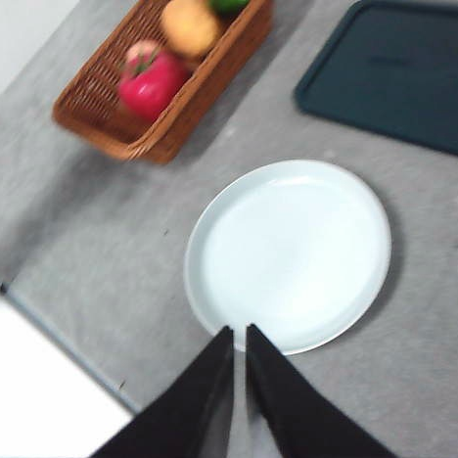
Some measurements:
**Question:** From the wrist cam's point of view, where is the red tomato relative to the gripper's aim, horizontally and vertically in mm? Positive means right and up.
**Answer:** (-93, +51)

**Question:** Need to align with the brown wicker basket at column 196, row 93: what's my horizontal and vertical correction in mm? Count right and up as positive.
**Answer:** (-46, +40)

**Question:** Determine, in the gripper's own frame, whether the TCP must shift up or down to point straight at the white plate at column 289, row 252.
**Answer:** down

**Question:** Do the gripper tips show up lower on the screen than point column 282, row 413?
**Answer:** nope

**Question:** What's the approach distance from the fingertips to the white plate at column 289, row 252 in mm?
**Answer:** 259

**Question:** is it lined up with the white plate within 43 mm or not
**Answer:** nope

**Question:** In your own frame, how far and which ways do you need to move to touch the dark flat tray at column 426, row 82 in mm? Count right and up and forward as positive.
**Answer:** (+177, +54, +335)

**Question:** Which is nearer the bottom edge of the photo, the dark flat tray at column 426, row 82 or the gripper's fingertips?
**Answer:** the gripper's fingertips

